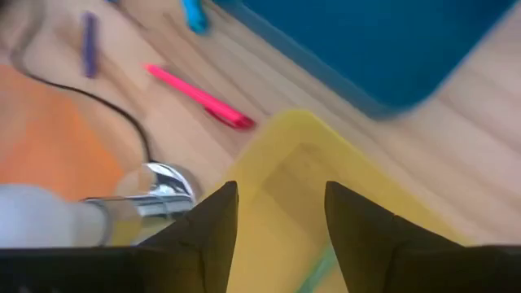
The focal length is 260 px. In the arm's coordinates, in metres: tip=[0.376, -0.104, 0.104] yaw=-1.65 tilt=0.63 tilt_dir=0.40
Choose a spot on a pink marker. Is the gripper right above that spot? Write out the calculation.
Pink marker: at (199, 97)
Spot straight below the gripper: (314, 196)
Offset right in the image: about -0.104 m
Offset up in the image: about 0.094 m
Image right, in the arm's axes = (cos(yaw), sin(yaw)) = (cos(-1.65), sin(-1.65)) = (-0.079, -0.997)
Image up, in the arm's axes = (-sin(yaw), cos(yaw)) = (0.997, -0.079)
Move = offset right * image right + offset up * image up = -0.104 * (-0.079, -0.997) + 0.094 * (0.997, -0.079) = (0.102, 0.096) m
Target = tip + move = (0.376, -0.104) + (0.102, 0.096) = (0.478, -0.008) m
Length of the move = sqrt(0.102^2 + 0.096^2) = 0.140 m
Lined up (within 0.02 m)? 0.140 >= 0.02, so no
